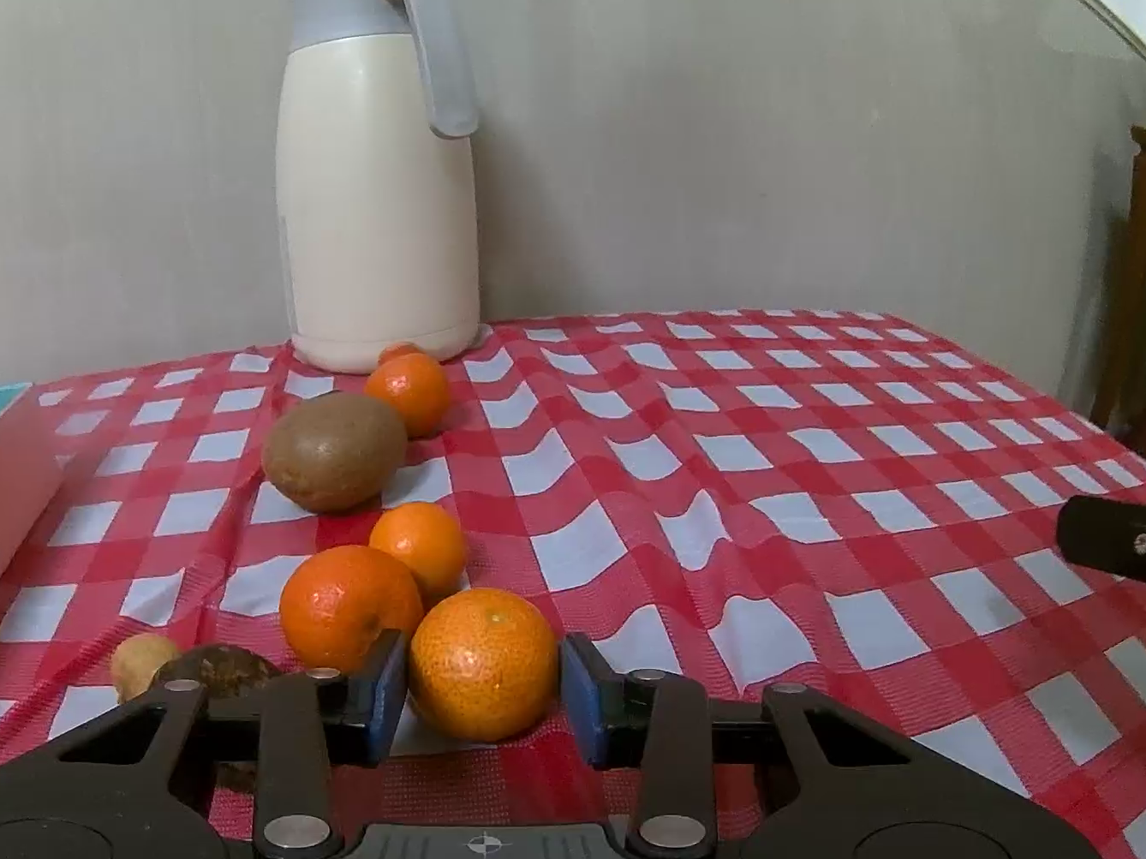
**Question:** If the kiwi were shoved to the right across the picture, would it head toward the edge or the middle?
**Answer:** The middle.

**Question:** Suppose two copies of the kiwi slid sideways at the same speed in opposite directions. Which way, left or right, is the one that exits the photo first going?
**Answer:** Left.

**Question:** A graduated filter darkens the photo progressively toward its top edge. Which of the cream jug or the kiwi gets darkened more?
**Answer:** The cream jug.

